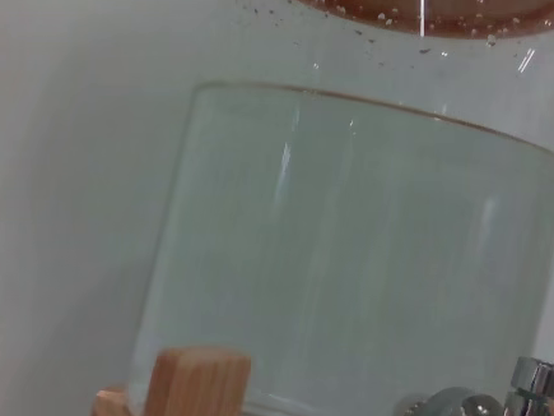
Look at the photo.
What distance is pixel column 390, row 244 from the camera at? About 0.247 m.
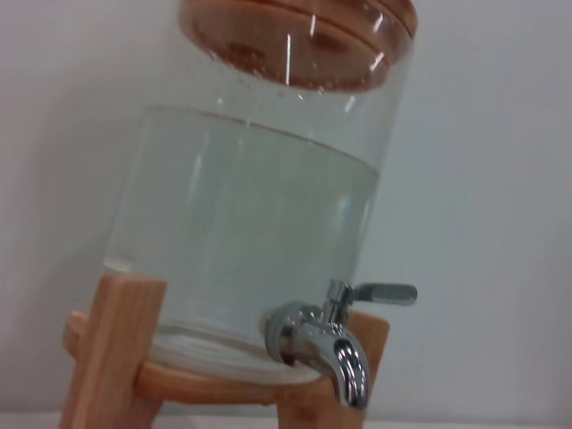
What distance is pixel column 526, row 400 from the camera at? About 0.791 m.
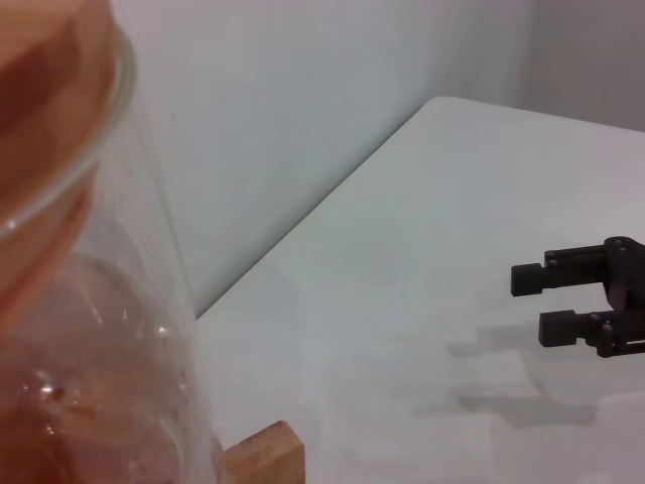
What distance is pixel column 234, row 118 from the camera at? About 0.486 m.
